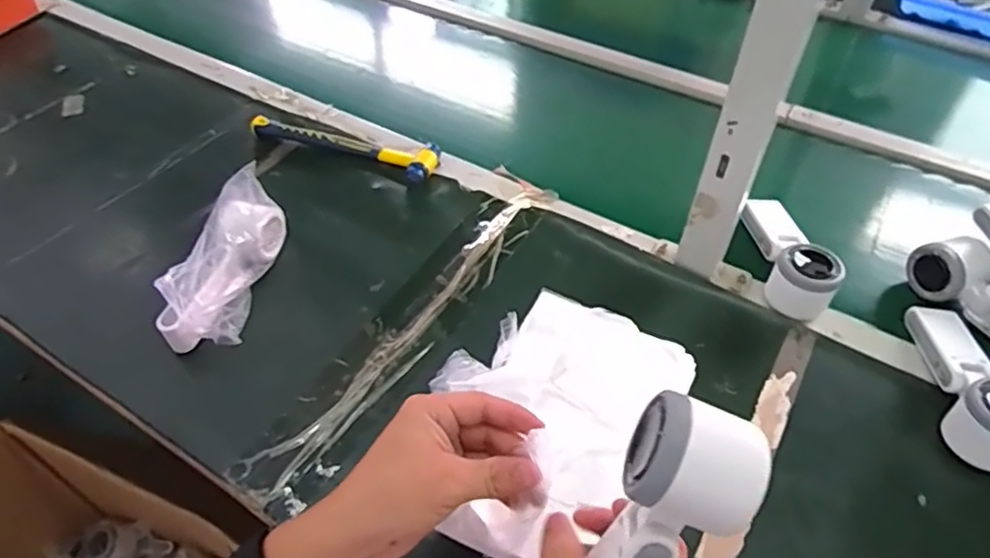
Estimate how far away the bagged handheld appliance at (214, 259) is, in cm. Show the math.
Edges: (276, 203), (171, 349)
Actual size ≈ 17.2 cm
Size in pixels = sqrt((276 - 171)^2 + (349 - 203)^2) = 180 px
Focal length ≈ 640 px
Depth = focal length * actual size / size in pixels = 640 * 17.2 / 180 = 61.2 cm
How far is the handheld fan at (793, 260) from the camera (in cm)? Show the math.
Edges: (742, 211), (833, 298)
Actual size ≈ 12.7 cm
Size in pixels = sqrt((833 - 742)^2 + (298 - 211)^2) = 126 px
Depth = focal length * actual size / size in pixels = 640 * 12.7 / 126 = 64.5 cm
